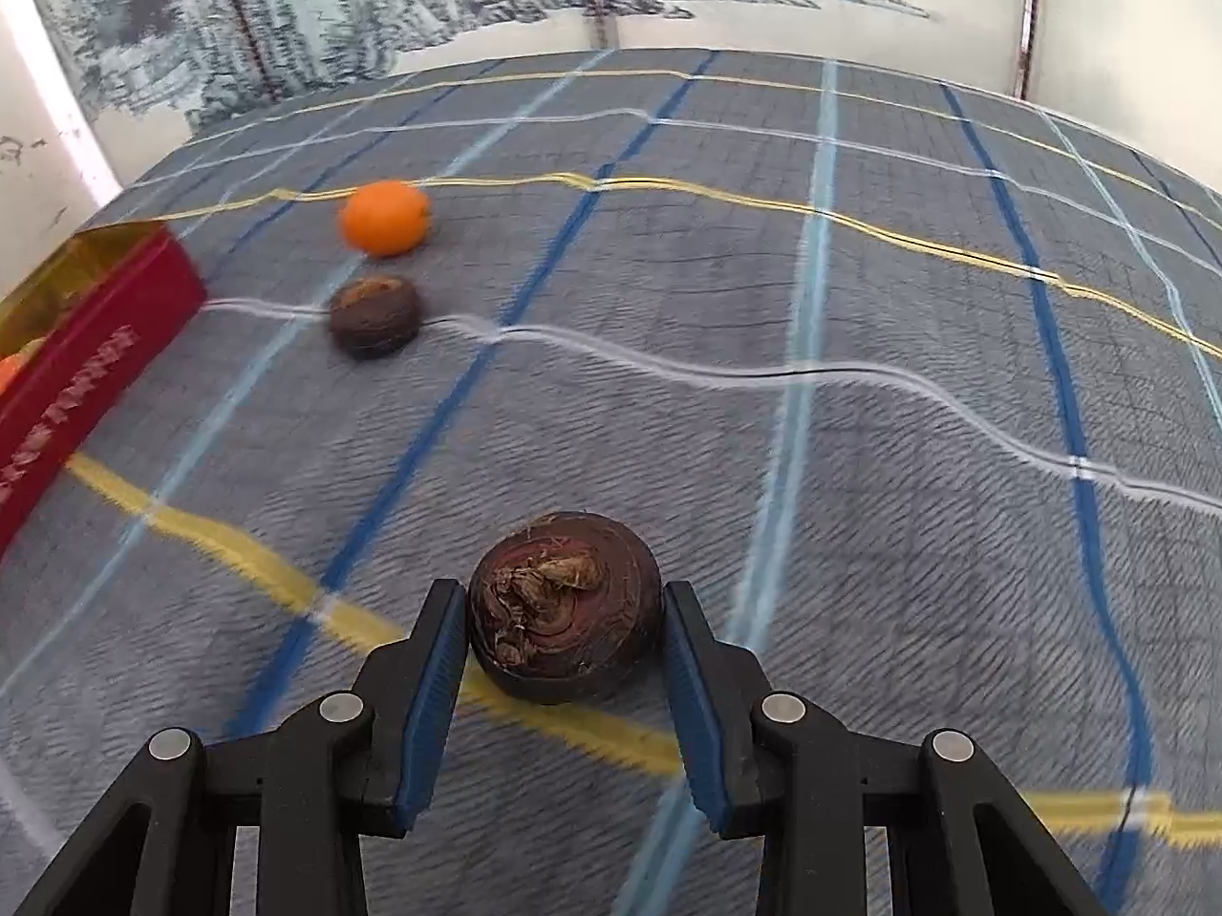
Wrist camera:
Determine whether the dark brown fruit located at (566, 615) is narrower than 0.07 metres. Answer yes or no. Yes.
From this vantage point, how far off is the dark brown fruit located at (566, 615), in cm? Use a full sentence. In this image, the depth of the dark brown fruit located at (566, 615) is roughly 10.8 centimetres.
